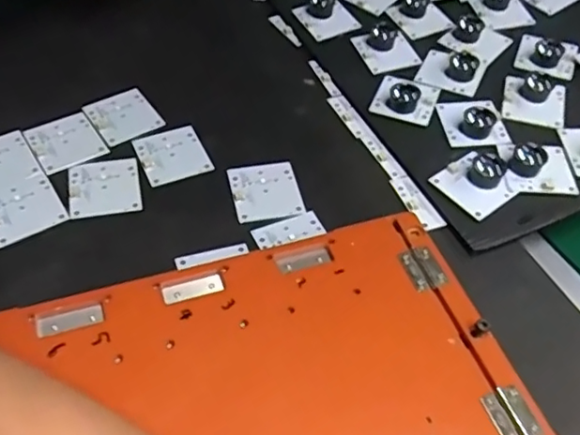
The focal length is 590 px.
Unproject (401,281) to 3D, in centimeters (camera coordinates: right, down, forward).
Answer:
(5.8, 3.3, 30.4)

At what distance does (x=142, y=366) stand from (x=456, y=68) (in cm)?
32.4

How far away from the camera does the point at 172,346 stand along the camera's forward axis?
0.276 metres

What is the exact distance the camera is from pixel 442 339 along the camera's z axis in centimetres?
28.5

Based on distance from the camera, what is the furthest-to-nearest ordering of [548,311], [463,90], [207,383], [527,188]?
[463,90] > [527,188] > [548,311] > [207,383]

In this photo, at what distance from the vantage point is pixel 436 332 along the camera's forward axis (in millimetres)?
287

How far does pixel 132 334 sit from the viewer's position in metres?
0.278

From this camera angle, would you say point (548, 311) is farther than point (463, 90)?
No

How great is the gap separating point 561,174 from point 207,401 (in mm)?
280

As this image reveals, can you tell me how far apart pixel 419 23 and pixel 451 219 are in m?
0.203

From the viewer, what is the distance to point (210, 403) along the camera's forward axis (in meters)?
0.266

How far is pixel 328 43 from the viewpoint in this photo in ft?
1.608

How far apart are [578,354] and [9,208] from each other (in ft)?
1.148

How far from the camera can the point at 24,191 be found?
0.375m

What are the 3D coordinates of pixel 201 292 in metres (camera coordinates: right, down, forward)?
(-0.045, 0.038, 0.299)

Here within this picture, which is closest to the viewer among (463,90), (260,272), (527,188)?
(260,272)

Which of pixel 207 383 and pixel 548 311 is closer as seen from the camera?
pixel 207 383

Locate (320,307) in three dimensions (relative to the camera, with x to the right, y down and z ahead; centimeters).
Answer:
(1.5, 4.5, 29.3)

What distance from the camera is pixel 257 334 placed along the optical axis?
28.3 centimetres

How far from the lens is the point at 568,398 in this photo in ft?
1.018

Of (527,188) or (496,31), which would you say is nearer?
(527,188)

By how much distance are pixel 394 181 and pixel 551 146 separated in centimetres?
11.5

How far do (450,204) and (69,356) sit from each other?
247mm
